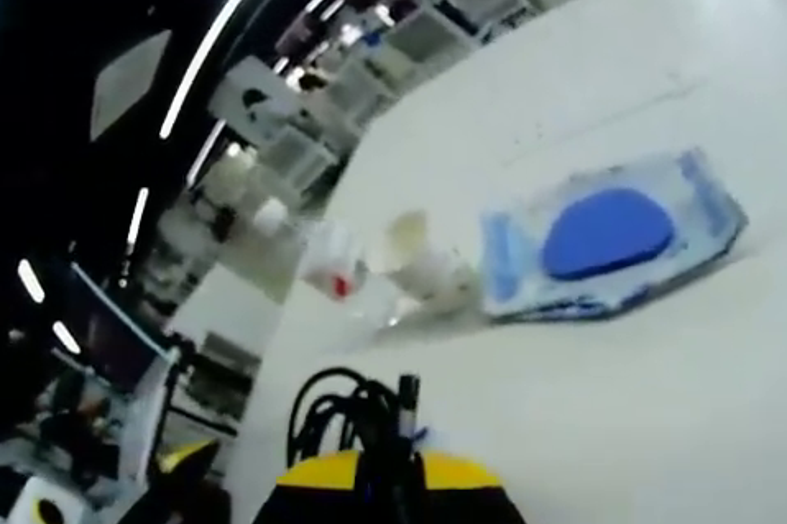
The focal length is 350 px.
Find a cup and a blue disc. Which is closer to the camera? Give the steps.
Cup: at (436, 276), depth ≈ 27.5 cm
Blue disc: at (610, 230), depth ≈ 21.5 cm
Compare the depths: 21.5 < 27.5
Closer: blue disc
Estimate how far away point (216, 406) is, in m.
1.563
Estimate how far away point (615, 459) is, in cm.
15.1
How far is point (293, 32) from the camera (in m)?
2.547
